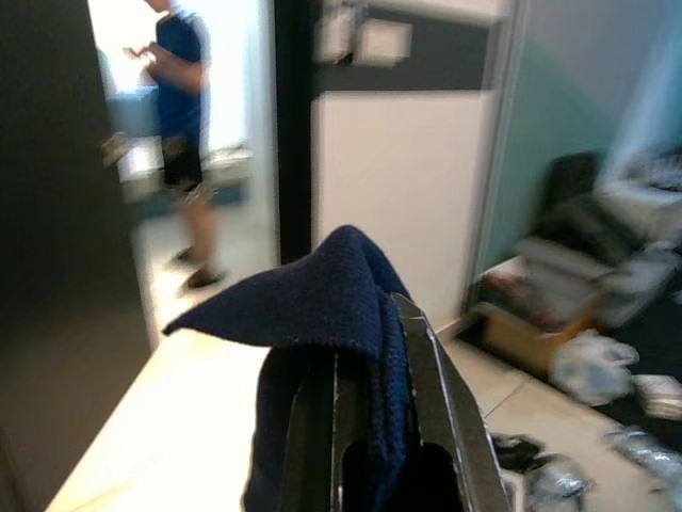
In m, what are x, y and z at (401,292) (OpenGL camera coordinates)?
(0.015, -0.010, -0.112)

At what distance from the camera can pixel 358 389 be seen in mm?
70

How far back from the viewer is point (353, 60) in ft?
3.235

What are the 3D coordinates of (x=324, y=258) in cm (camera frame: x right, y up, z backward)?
(-0.4, -0.1, -9.4)

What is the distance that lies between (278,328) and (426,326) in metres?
0.028

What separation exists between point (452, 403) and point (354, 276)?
3.0cm

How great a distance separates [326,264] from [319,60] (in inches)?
37.49

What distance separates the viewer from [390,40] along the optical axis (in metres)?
1.021

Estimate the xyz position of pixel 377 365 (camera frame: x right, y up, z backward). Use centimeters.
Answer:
(0.6, -1.8, -7.2)

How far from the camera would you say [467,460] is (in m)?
0.063

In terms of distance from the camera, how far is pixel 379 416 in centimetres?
6.6

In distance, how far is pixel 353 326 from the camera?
0.074m

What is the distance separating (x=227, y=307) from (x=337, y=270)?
0.026m

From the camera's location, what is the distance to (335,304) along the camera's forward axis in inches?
3.11

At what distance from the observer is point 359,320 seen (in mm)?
75

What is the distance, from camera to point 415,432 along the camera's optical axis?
0.067m

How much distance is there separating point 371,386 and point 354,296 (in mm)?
18
